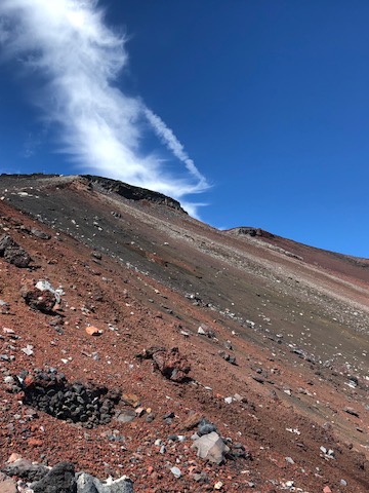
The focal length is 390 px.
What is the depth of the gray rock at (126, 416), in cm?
533.4
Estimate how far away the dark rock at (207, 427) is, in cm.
528.9
